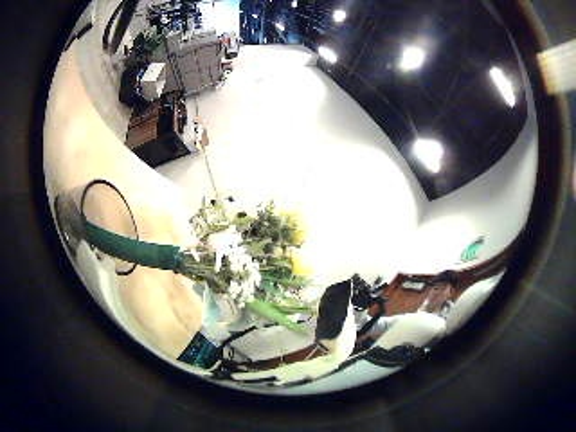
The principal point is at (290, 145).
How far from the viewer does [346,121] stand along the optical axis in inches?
85.85

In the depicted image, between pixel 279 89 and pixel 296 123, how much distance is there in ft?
2.652

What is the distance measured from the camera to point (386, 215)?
1.426m

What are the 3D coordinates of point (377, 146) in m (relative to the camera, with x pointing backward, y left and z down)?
(-2.031, -1.451, 0.010)

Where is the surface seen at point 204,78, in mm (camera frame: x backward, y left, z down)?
(-1730, 1315, -1041)

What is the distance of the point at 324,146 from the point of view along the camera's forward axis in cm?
181.4

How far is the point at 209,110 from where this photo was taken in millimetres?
1769

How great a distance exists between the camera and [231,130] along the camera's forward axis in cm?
167.2

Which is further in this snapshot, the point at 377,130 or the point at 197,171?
the point at 377,130

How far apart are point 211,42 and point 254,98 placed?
3.472 feet

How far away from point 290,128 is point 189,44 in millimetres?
1873

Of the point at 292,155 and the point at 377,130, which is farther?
the point at 377,130

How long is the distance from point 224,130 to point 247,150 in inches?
17.14

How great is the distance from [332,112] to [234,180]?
71.77 inches

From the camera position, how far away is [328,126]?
79.80 inches

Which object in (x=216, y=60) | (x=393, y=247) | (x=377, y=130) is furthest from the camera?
(x=377, y=130)

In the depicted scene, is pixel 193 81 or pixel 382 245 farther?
pixel 193 81

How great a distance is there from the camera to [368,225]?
132.6 cm

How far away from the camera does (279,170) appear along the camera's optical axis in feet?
5.009

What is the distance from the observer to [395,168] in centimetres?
187.3

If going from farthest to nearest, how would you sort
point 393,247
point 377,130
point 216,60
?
point 377,130, point 216,60, point 393,247

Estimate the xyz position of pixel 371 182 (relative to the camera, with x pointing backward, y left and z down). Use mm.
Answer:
(-1648, -1112, 499)

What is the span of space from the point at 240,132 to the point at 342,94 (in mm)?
2177
